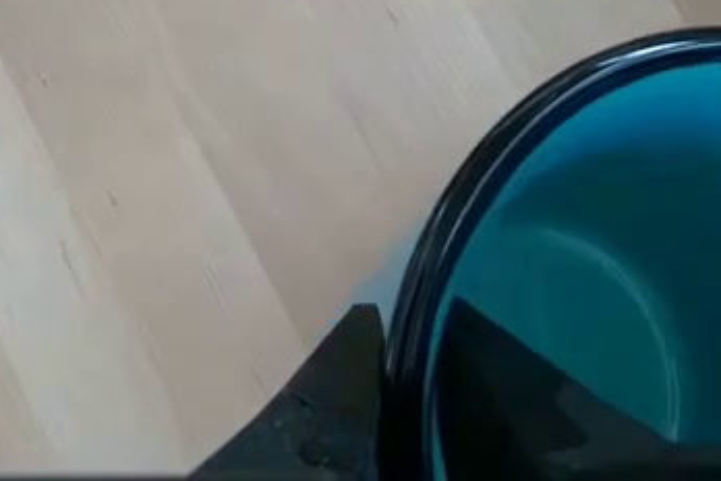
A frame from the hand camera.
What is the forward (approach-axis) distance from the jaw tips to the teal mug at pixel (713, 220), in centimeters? The fingertips would draw level with the teal mug at pixel (713, 220) after a forward move of 3.3 cm.
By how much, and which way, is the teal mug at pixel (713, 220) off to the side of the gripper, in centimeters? Taken left-right from the claw, the teal mug at pixel (713, 220) is located 6.7 cm to the right.
